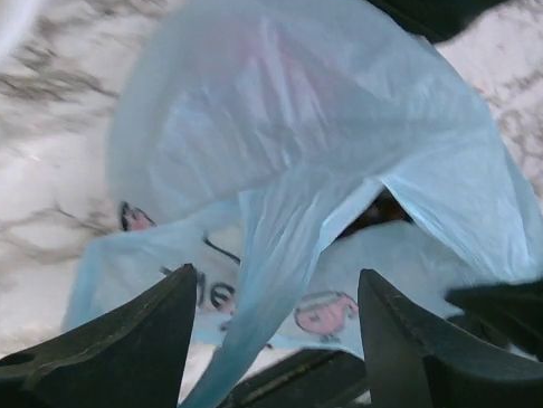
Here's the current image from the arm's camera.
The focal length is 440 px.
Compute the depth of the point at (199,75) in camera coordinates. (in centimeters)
around 34.6 centimeters

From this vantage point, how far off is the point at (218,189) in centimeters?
around 35.0 centimeters

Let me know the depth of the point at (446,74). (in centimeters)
around 25.9 centimeters

